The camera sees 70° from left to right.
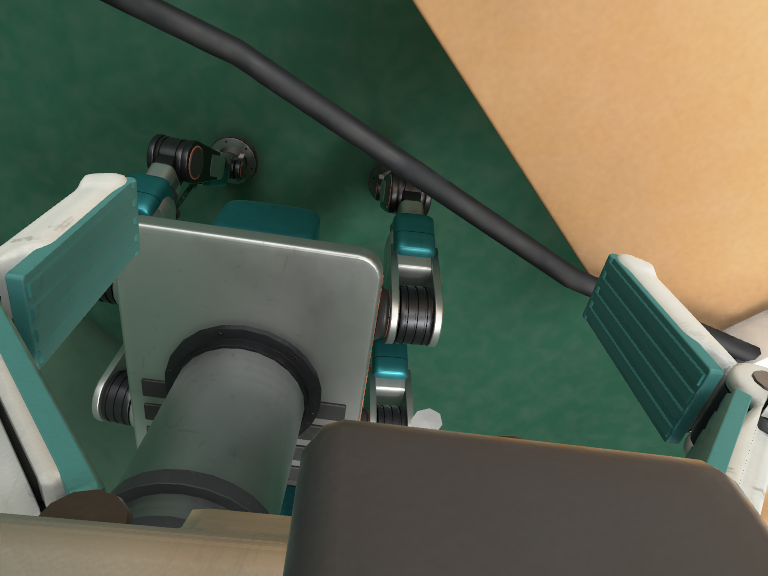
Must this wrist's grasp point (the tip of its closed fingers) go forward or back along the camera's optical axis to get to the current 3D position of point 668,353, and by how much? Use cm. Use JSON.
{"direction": "back", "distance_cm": 3.2}

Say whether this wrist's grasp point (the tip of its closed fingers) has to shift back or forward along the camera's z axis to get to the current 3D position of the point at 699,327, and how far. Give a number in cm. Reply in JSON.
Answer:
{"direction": "back", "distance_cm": 3.1}

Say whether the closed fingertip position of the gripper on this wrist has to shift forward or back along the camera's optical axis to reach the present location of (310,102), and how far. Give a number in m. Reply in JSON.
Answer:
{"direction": "forward", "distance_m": 0.163}

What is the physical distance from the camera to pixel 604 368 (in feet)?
4.47

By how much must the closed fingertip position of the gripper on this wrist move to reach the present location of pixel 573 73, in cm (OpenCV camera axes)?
(11.9, -12.1, 16.7)

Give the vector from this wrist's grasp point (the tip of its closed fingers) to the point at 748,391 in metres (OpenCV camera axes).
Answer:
(0.081, 0.034, -0.053)

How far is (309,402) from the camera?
69.7 cm

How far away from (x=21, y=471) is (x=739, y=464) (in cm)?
11.7

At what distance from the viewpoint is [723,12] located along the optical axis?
32.0cm

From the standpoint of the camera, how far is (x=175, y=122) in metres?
1.09

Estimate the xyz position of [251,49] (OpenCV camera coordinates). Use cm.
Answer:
(-7.9, -14.2, 32.8)

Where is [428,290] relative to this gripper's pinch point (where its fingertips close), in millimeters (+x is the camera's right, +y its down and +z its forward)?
(61, 15, 564)

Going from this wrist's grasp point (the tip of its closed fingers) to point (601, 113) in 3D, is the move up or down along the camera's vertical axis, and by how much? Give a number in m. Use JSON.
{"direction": "up", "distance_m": 0.100}

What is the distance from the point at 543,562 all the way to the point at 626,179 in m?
0.39

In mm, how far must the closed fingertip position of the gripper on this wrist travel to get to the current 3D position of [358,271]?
439

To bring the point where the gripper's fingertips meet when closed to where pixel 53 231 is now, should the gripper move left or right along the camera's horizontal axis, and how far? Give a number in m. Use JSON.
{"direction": "left", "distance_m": 0.072}

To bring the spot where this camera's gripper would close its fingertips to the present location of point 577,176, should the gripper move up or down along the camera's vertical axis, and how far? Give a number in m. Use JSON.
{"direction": "up", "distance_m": 0.064}

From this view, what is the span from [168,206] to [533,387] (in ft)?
3.27

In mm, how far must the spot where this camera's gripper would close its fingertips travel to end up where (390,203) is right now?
680

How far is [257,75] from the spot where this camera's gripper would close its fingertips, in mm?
209
